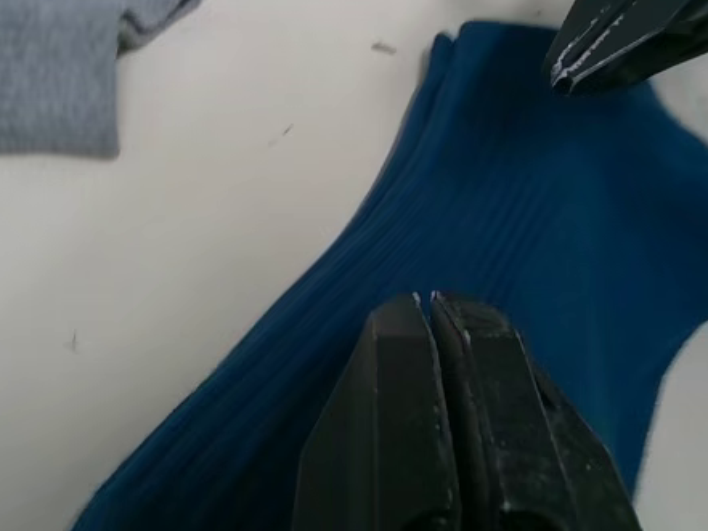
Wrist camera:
depth to the spot at x=432, y=411 ... 0.065 metres.
the spot at x=397, y=243 camera distance ... 0.127 metres.
the spot at x=419, y=97 to the spot at x=397, y=243 straight line ... 0.051 metres.
